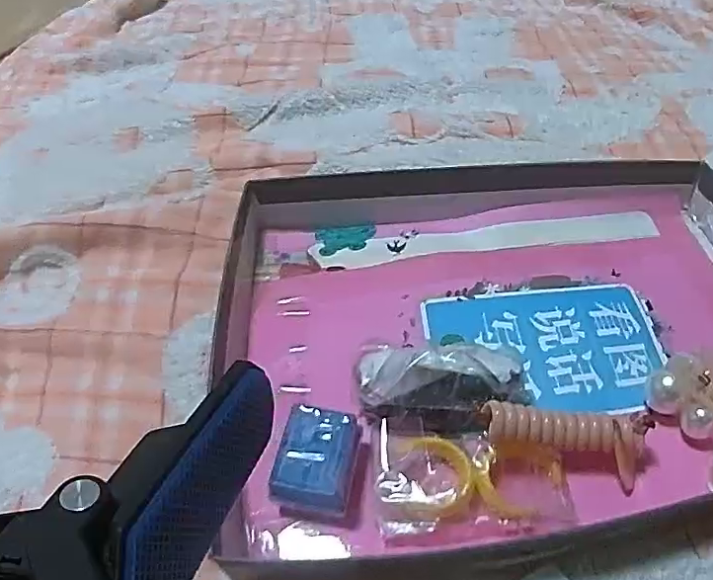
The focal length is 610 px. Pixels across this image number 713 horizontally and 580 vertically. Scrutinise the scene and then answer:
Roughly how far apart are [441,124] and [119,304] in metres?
0.276

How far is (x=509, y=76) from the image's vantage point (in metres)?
0.524

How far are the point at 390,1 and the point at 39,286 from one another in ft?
1.690

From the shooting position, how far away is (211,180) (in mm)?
417

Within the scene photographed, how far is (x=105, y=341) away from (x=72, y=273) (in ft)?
0.208

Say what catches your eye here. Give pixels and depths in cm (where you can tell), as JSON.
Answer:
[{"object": "orange spiral tie", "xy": [567, 429]}, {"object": "bagged yellow ring", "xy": [431, 470]}, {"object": "shallow grey box", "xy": [458, 179], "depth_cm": 36.4}, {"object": "blue case", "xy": [317, 454], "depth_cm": 24.5}]

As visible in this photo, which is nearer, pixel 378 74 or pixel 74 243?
pixel 74 243

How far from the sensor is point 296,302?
33.8cm

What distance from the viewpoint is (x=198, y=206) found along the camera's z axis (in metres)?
0.393

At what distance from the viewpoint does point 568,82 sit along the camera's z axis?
51.6 centimetres

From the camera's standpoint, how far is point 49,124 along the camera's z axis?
1.635 feet

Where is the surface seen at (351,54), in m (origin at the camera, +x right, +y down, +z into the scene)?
(-0.012, -0.225, 0.563)

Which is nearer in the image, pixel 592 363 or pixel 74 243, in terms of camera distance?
pixel 592 363

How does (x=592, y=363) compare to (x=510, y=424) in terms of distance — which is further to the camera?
(x=592, y=363)

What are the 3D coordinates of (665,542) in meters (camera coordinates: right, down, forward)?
(0.126, 0.117, 0.227)

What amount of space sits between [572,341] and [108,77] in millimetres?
502

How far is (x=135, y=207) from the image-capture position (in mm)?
388

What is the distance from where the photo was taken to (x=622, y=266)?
341 mm
